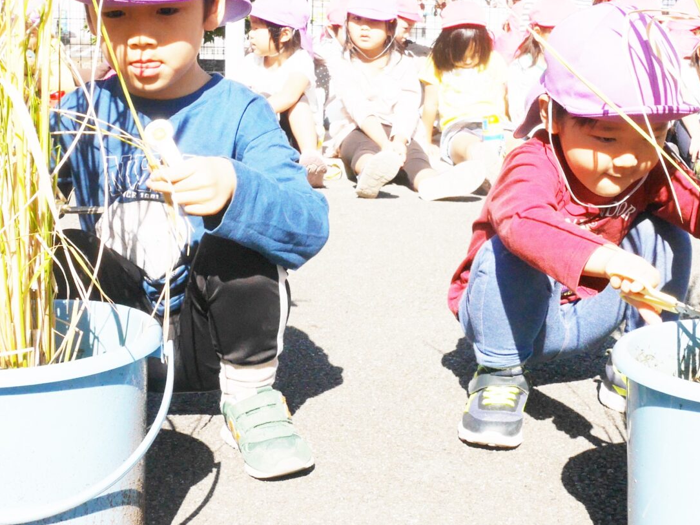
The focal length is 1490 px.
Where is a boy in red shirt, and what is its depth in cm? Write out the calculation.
Position in the image: (576, 216)
Opposite edges: (497, 447), (649, 17)
Span in pixels = sqrt((649 - 497)**2 + (447 - 17)**2) = 456 px
True span ~ 53.3 cm
Distance from the camera = focal length * true span / span in pixels = 1490 * 53.3 / 456 = 174.2 cm
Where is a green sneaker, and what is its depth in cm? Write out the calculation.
Position in the image: (266, 436)
Opposite edges: (226, 398), (298, 474)
Span in pixels = sqrt((298 - 226)**2 + (474 - 398)**2) = 105 px
True span ~ 12.0 cm
Distance from the camera = focal length * true span / span in pixels = 1490 * 12.0 / 105 = 170.3 cm
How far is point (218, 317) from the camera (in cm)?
173.6
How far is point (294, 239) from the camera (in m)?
1.645
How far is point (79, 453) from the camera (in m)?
1.352
